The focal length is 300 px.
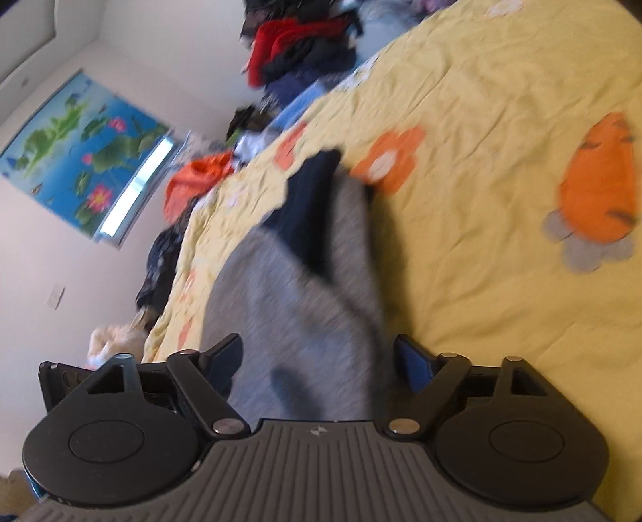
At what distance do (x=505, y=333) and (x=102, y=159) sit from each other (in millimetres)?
2710

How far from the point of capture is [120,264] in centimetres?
192.6

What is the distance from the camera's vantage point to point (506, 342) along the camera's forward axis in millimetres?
100

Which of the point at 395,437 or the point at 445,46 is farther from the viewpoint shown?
the point at 445,46

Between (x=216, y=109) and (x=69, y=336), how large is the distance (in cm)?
246.3

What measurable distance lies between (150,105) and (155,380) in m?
3.01

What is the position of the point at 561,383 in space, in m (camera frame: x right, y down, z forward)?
(0.087, 0.041, 0.073)

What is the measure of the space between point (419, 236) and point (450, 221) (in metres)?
0.02

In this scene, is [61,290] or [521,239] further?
[61,290]

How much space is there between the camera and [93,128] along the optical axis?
5.921 feet

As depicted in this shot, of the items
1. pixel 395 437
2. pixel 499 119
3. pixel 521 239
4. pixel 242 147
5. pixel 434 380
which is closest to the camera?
pixel 395 437

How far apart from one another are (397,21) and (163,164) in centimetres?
210.2

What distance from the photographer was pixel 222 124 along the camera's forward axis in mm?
2609

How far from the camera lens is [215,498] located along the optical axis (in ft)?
0.12

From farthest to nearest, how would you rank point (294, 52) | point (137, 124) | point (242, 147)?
point (137, 124)
point (294, 52)
point (242, 147)

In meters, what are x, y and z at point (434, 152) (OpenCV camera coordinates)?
(0.086, -0.085, 0.195)

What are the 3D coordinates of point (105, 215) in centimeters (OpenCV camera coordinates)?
(-165.0, -42.0, 187.4)

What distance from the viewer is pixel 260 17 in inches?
48.29

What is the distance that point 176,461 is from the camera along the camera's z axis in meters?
0.04

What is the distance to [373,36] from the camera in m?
1.19

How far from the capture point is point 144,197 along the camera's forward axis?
2.09 metres

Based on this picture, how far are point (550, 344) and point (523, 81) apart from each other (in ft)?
0.61

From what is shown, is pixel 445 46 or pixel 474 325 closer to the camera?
pixel 474 325
